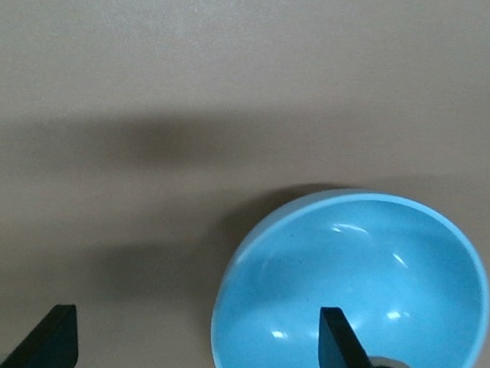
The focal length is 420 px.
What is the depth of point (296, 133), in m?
0.22
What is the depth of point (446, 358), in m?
0.21
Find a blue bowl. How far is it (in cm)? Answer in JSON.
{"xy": [380, 257], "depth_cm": 23.0}
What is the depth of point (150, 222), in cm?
22.8
